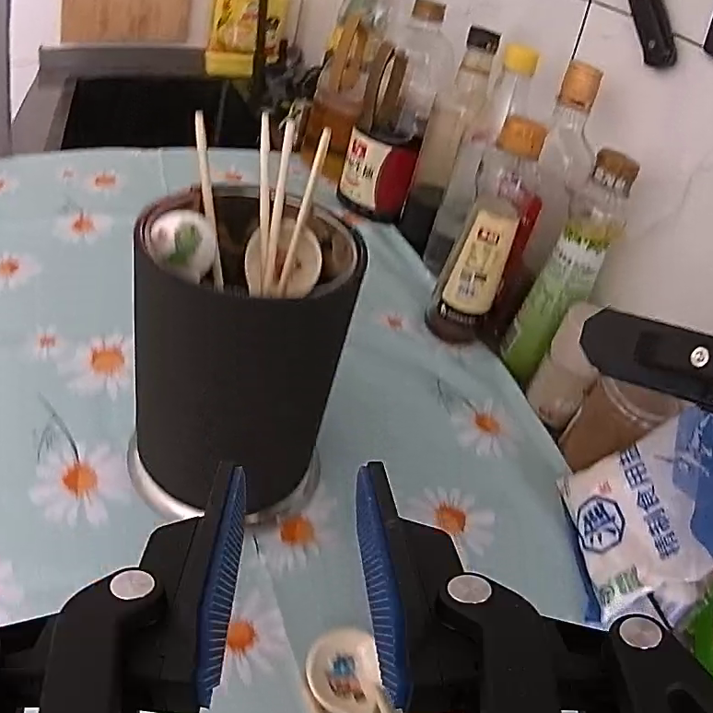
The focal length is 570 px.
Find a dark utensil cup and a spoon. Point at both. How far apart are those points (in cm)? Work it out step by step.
Dark utensil cup: at (237, 374), depth ≈ 24.2 cm
Spoon: at (339, 685), depth ≈ 25.1 cm
Offset across the image ≈ 16.8 cm
Depth offset = 25.1 - 24.2 = 0.9 cm
Distance = sqrt(offset across the image^2 + depth offset^2) = sqrt(16.8^2 + 0.9^2) = 16.8 cm
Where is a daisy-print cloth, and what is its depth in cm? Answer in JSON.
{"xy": [17, 503], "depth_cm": 29.9}
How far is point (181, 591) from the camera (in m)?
0.08
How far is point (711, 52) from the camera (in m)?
0.29
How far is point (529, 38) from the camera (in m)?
0.48
